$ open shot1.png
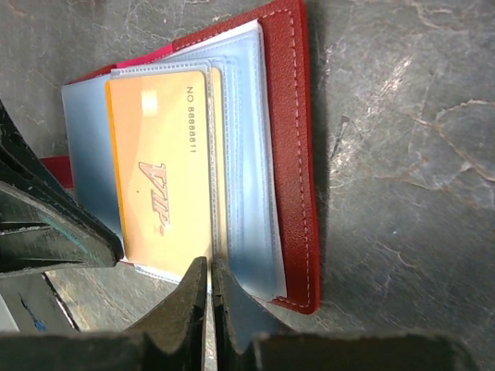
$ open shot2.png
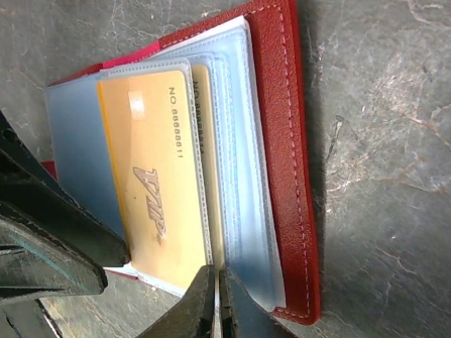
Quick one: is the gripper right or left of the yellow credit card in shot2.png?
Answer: right
